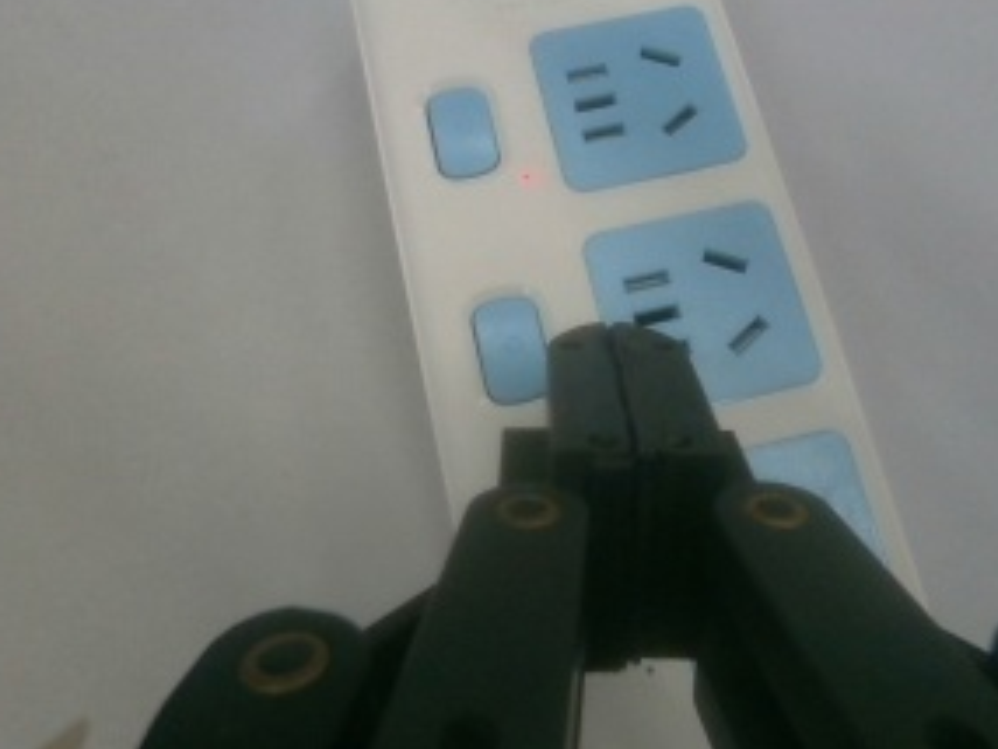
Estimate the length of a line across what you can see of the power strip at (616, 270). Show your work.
Physical size: about 7.0 cm
Edge pixels: (418, 337), (793, 212)
Size in the image = sqrt((793 - 418)^2 + (337 - 212)^2) = 395 px
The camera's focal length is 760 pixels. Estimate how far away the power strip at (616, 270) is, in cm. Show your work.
Distance = focal length * physical size / size in the image = 760 * 7.0 / 395 = 13.5 cm
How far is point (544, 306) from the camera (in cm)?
13.0
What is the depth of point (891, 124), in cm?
17.3
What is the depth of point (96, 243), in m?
0.164
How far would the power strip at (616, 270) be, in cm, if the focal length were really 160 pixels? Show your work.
Distance = focal length * physical size / size in the image = 160 * 7.0 / 395 = 2.8 cm
